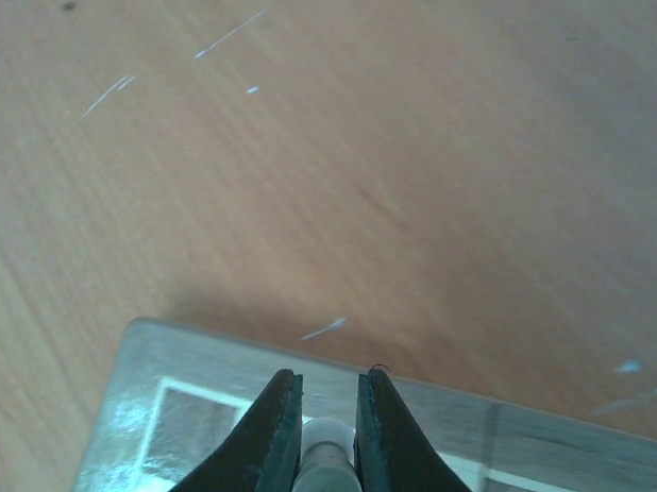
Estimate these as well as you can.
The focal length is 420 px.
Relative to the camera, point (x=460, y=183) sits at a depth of 19.1 cm.
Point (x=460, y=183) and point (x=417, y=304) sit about 6.0 cm from each other.
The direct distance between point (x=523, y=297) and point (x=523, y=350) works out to 2.2 cm.
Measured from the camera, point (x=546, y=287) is 17.5 cm away.
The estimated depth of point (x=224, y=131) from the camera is 21.4 cm.
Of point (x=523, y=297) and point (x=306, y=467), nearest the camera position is point (x=306, y=467).
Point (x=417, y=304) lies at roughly 18.0 cm from the camera.
